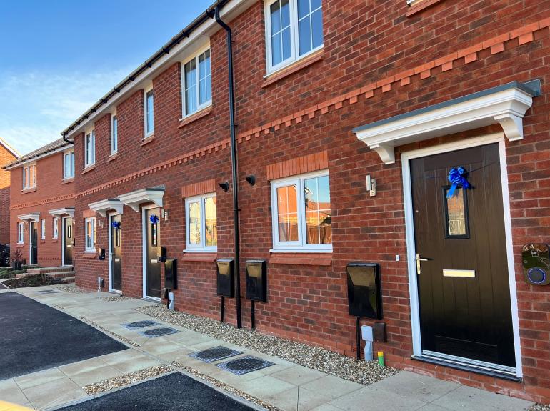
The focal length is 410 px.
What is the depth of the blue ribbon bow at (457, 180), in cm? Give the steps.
Edge pixels: (452, 167), (452, 198)
Real size ≈ 30.9 cm
Apparent size = 198 - 167 = 31 px
Depth = focal length · real size / apparent size = 410 · 30.9 / 31 = 408.7 cm
